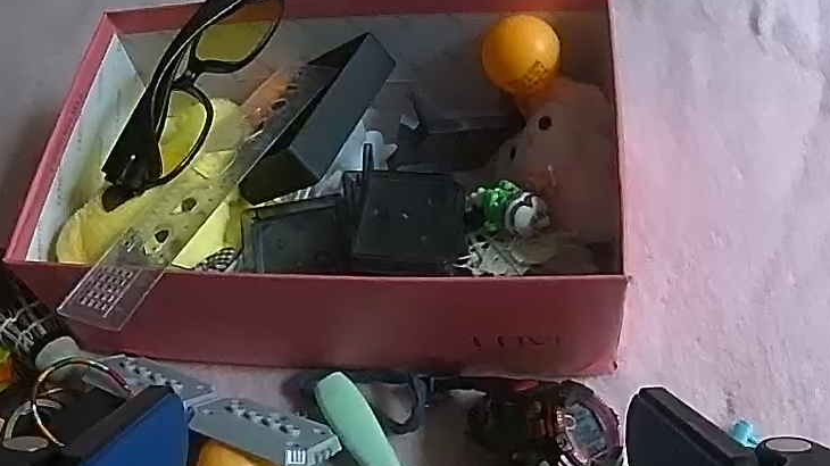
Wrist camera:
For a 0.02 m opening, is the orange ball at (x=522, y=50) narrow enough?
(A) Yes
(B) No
(B) No

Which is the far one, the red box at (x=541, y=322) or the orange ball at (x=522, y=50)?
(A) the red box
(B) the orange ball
(B) the orange ball

